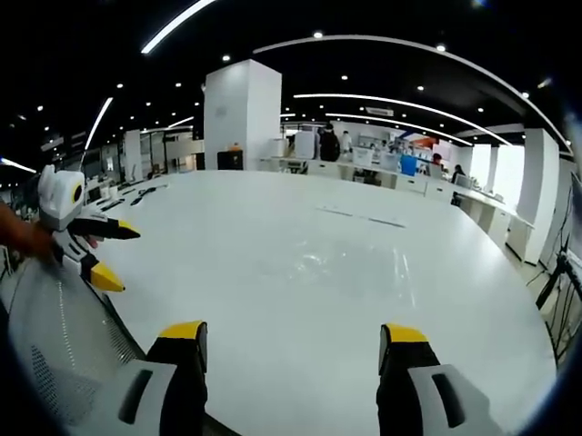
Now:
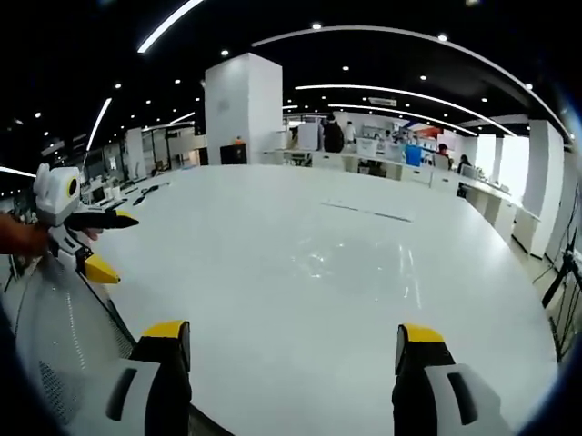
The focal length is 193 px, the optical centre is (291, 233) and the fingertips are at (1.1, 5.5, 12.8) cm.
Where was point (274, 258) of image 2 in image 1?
[271, 261]
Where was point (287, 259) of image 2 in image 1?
[283, 263]
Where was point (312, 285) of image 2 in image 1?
[308, 287]
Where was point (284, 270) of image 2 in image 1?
[281, 272]
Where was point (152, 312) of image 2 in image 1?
[152, 312]
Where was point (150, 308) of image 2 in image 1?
[150, 308]
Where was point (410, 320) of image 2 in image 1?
[395, 320]
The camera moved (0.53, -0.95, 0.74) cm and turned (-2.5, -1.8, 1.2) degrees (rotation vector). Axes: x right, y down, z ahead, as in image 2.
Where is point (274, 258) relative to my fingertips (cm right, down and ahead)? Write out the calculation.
In image 1: (271, 261)
Lens distortion: small
Without the rotation = (271, 261) rotated by (2.5, 1.8, -1.2) degrees = (278, 253)
Disparity in y = 253 - 258 = -5 px, too small to triangulate
Depth ≈ 34.4 cm
Right of the camera ≈ -3.2 cm
Down from the camera ≈ 4.5 cm
Offset = (right, down, depth) - fingertips = (-3.2, 4.5, 34.4) - (1.1, 5.5, 12.8) = (-4.3, -1.0, 21.6) cm
If I closed now, would that point be between the fingertips? no
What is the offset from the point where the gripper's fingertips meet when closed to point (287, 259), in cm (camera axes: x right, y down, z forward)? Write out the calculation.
In image 1: (283, 263)
Lens distortion: small
Without the rotation = (283, 263) rotated by (2.5, 1.8, -1.2) degrees = (290, 255)
Disparity in y = 255 - 259 = -4 px, too small to triangulate
Depth ≈ 34.2 cm
Right of the camera = (x - centre x) · depth / focal length = (287 - 291) · 34.2 / 193 = -0.7 cm
Down from the camera = (y - centre y) · depth / focal length = (259 - 233) · 34.2 / 193 = 4.6 cm
Offset = (right, down, depth) - fingertips = (-0.7, 4.6, 34.2) - (1.1, 5.5, 12.8) = (-1.8, -0.9, 21.4) cm
If I closed now, would that point be between the fingertips? no
